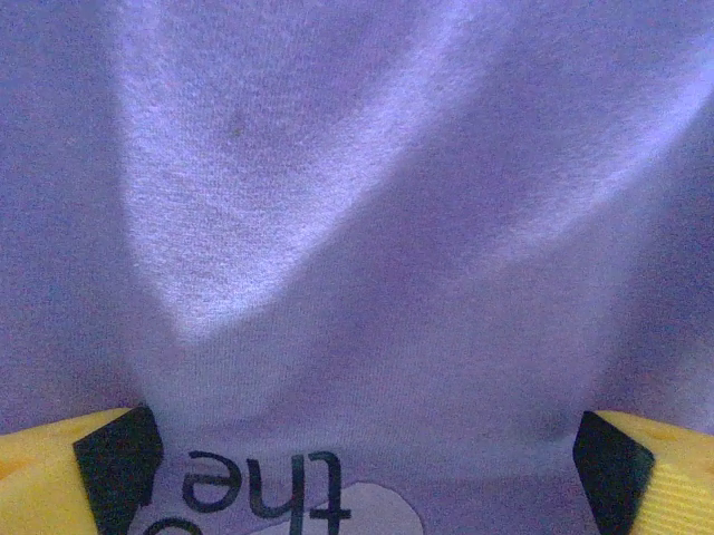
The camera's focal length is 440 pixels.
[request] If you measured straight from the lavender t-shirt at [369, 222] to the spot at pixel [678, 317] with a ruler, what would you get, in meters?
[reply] approximately 0.073 m
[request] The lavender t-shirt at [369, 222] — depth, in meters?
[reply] approximately 0.090 m
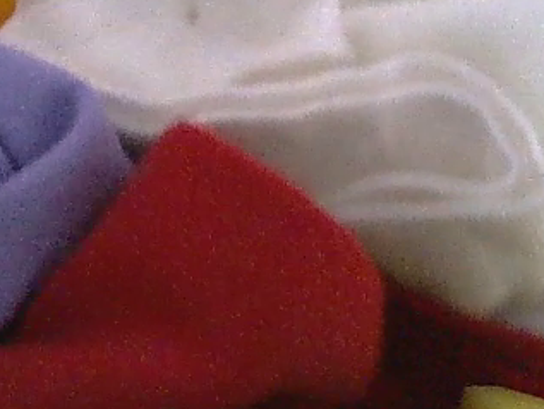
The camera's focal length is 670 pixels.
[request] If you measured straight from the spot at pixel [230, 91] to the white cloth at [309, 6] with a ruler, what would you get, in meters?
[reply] approximately 0.019 m
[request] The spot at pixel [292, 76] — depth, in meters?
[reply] approximately 0.094 m
